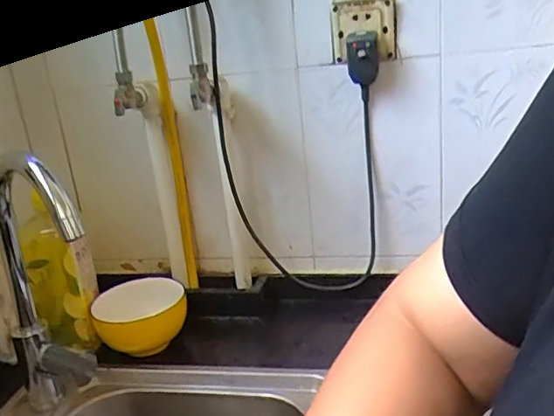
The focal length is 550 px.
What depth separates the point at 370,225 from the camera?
2.708 feet

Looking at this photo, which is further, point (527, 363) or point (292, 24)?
point (292, 24)

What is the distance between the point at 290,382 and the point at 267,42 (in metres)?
0.443

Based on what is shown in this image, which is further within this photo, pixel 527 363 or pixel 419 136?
pixel 419 136

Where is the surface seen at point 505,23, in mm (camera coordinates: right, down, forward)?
(306, -248, 731)

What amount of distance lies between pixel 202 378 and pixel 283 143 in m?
0.343

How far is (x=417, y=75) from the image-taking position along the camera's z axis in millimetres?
754

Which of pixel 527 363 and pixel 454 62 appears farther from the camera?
pixel 454 62

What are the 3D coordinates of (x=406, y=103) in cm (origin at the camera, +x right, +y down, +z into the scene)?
(18.1, -14.5, 76.0)

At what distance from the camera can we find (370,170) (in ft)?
2.623

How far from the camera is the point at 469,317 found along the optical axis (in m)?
0.298

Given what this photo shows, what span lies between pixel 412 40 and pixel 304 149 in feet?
0.696

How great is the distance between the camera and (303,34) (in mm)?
779

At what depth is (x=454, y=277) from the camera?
304 mm

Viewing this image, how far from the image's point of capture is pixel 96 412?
0.734 m

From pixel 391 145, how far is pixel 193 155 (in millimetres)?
289

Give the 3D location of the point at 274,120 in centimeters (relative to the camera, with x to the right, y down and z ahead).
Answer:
(-0.3, -12.4, 77.2)

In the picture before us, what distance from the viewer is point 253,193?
32.10 inches

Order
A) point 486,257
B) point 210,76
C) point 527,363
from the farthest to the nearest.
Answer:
1. point 210,76
2. point 486,257
3. point 527,363

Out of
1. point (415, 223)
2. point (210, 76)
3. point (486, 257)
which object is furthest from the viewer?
point (415, 223)

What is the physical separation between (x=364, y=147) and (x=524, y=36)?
10.13 inches

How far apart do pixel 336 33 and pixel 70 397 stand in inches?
23.72

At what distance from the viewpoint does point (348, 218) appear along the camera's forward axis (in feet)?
2.782
